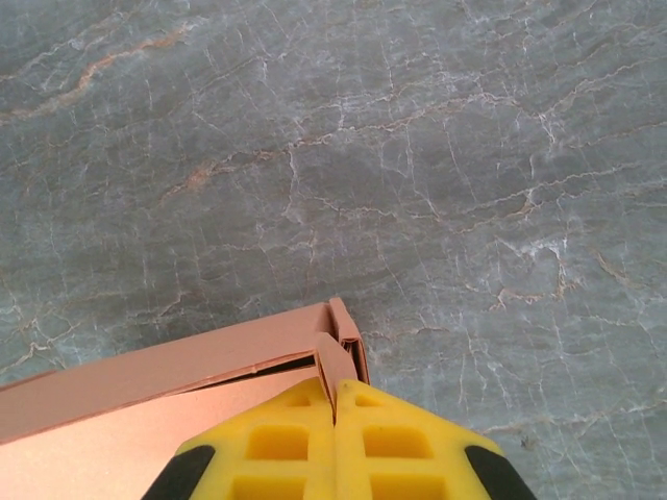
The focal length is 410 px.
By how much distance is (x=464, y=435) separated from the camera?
6.7 cm

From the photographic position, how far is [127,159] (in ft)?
0.869

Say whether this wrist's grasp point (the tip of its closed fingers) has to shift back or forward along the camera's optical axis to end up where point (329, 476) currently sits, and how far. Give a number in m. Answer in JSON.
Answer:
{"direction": "back", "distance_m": 0.037}

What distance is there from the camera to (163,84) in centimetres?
26.7

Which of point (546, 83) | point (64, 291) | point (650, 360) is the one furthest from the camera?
point (64, 291)

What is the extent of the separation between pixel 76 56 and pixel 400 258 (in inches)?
10.33

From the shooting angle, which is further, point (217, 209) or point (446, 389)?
point (217, 209)

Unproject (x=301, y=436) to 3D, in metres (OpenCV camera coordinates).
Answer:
(-0.006, 0.033, 0.071)

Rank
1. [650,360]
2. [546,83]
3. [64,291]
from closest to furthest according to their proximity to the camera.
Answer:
[650,360] < [546,83] < [64,291]

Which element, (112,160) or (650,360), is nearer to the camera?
(650,360)

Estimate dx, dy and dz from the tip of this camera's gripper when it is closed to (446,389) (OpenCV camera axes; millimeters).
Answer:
(59, 42, 126)

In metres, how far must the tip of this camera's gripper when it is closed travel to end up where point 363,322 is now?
0.137

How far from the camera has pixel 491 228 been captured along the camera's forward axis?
22.5 centimetres

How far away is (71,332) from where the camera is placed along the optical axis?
257 mm

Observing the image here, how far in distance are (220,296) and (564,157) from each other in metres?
0.212

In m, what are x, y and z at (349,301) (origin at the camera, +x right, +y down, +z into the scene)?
(0.007, 0.031, 0.232)

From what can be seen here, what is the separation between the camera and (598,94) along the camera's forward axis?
22.5cm

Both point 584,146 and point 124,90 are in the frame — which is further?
point 124,90

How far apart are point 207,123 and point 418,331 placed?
0.182m

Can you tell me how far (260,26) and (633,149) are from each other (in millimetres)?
233

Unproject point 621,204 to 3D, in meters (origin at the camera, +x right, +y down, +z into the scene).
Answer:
(0.152, -0.023, 0.217)

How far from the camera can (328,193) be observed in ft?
0.793

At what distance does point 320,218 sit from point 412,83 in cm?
9.7

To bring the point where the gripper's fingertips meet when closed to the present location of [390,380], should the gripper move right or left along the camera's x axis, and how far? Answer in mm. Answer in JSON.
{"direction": "right", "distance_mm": 29}

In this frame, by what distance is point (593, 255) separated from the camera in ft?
0.708

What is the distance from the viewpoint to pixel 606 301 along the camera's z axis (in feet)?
0.697

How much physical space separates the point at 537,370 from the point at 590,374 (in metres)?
0.026
